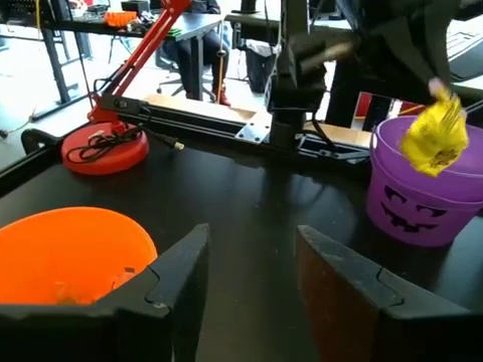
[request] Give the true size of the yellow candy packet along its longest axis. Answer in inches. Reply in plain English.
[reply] From one end to the other, the yellow candy packet is roughly 2.5 in.
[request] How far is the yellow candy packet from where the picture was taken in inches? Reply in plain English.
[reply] From the look of it, the yellow candy packet is 10.2 in from the camera.
